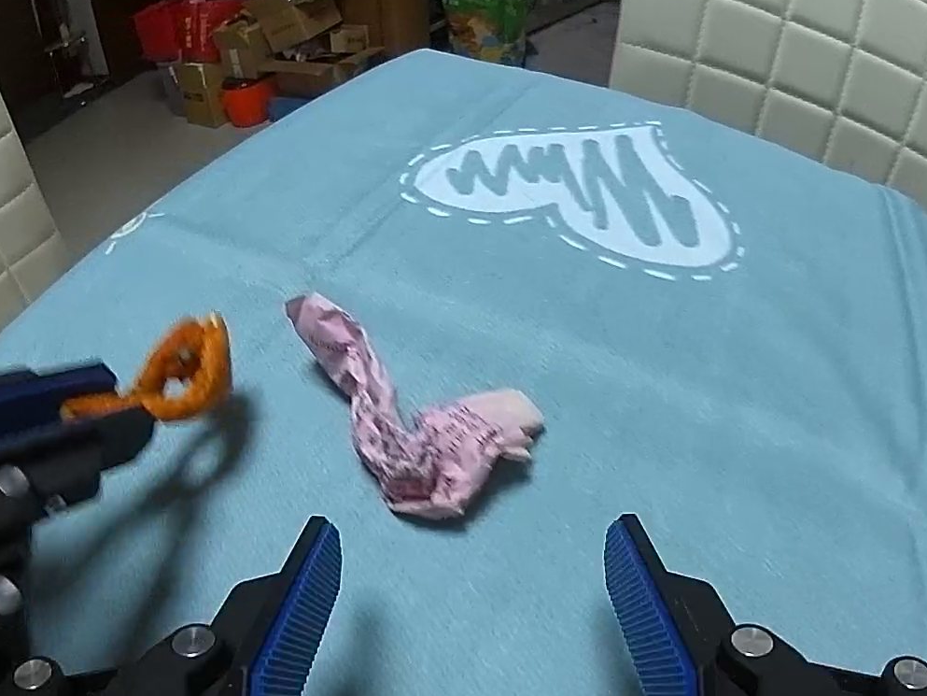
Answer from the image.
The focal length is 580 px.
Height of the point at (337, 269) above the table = 0.0 cm.
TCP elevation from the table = 2.3 cm.
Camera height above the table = 14.7 cm.
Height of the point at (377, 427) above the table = 2.0 cm.
